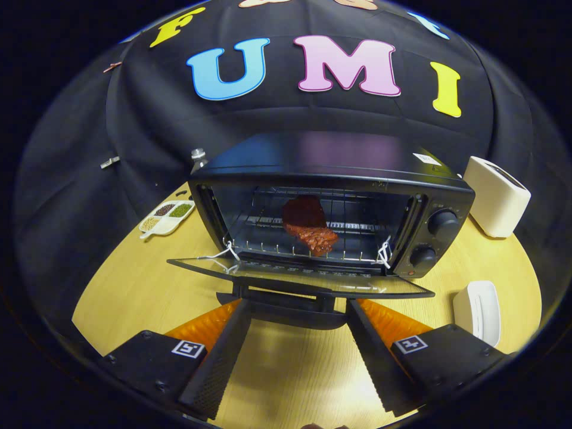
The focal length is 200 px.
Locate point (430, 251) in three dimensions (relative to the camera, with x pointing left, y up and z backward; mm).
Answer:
(-168, -48, -178)

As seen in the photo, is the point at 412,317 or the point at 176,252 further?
the point at 176,252

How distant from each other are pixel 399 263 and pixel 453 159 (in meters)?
0.740

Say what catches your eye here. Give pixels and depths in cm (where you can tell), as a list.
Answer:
- small white dish [478, 311]
- black toaster oven [336, 179]: 16.4 cm
- white toaster [497, 196]

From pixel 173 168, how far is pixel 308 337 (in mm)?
823

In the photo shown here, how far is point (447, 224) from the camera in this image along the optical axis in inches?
5.66

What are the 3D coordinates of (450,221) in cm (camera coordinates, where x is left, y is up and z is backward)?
(-16.1, -0.5, -14.1)

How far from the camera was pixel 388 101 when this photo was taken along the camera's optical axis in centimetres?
49.3

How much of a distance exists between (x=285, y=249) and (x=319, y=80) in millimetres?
615

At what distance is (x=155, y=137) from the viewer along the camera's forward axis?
61.2cm

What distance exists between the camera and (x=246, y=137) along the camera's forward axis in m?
0.646

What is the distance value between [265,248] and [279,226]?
0.054m

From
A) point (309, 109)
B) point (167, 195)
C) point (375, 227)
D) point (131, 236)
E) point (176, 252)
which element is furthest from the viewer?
point (167, 195)

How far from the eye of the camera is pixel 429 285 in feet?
0.735

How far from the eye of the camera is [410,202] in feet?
0.547

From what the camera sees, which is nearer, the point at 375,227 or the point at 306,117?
the point at 375,227

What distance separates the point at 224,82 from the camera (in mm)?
508

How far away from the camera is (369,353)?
0.073 metres
